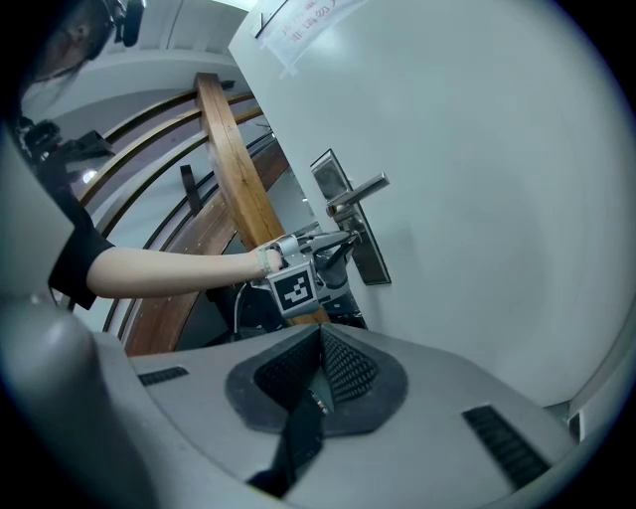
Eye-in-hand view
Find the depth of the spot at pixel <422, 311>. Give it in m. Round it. 0.30 metres
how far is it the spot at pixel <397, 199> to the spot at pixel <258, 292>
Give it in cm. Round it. 112 centimetres
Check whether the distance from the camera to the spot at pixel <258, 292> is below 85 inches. yes
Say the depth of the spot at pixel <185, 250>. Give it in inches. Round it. 20 inches
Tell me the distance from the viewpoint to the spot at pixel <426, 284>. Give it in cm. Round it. 27 centimetres
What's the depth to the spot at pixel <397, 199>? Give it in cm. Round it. 25 centimetres
